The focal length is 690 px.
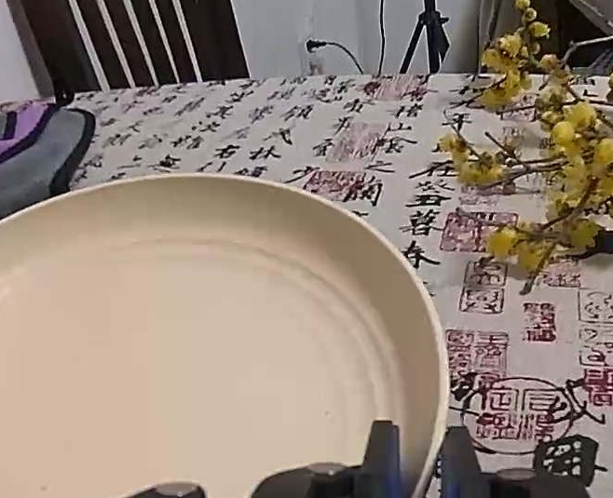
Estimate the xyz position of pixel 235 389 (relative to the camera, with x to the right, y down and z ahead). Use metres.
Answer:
(-0.021, 0.040, 0.199)

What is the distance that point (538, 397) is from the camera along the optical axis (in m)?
0.232

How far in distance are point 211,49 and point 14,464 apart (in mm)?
898

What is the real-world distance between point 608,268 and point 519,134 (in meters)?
0.140

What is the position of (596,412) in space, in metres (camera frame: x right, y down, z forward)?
(0.099, 0.057, 0.220)

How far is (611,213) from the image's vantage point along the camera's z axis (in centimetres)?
28.3

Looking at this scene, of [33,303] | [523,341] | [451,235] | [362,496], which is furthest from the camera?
[451,235]

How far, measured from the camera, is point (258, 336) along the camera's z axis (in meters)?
0.208

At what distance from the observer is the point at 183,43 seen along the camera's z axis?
0.946 metres

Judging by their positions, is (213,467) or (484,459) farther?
(484,459)

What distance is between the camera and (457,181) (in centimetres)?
36.4

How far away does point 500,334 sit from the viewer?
0.860ft

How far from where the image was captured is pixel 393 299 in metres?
0.189

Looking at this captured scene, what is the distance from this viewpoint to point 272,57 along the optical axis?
1.344 meters

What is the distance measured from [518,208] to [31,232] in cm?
22.7

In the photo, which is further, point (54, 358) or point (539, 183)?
point (539, 183)

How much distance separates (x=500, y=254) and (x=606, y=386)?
0.072m

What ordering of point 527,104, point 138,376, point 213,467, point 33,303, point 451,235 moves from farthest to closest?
point 527,104 > point 451,235 > point 33,303 > point 138,376 > point 213,467

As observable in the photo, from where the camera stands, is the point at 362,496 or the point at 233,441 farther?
the point at 233,441

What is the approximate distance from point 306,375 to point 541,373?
0.325 ft

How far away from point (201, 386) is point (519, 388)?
114 millimetres

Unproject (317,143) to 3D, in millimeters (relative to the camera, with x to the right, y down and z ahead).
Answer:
(6, -65, 430)

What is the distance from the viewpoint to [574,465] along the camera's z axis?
0.205 meters
